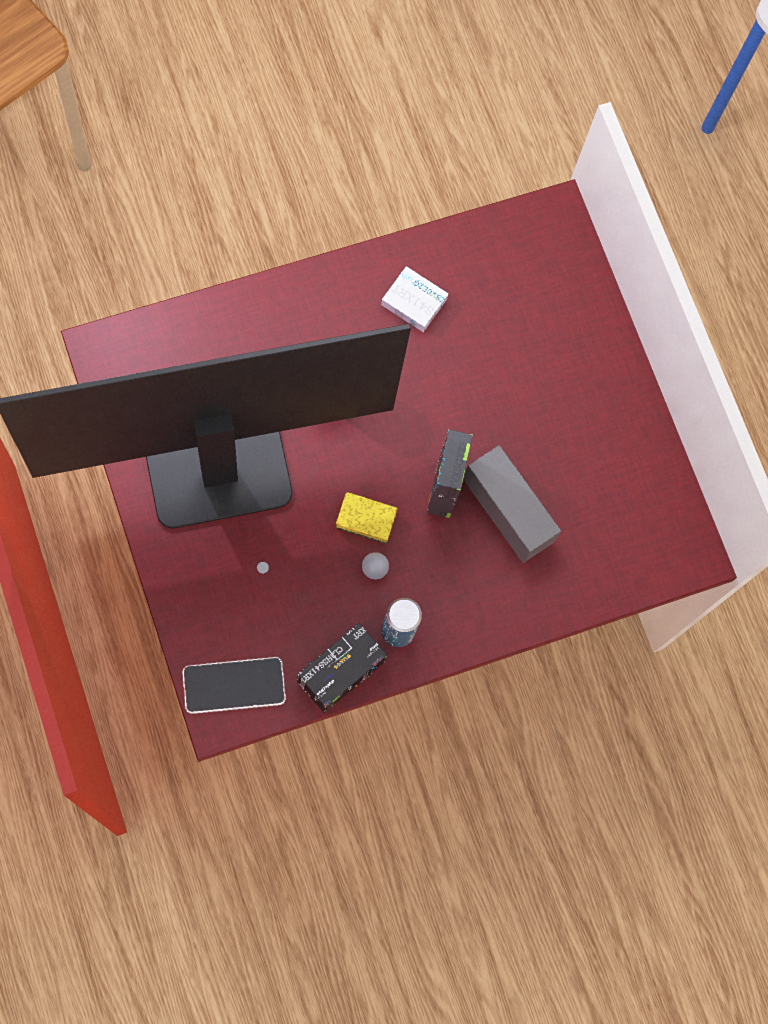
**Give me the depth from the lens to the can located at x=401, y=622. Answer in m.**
I'd say 2.49 metres.

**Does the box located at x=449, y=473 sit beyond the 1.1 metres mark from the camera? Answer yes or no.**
yes

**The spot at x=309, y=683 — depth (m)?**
Roughly 2.52 metres from the viewpoint.

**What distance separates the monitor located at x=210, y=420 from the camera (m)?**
Estimated at 2.40 metres.

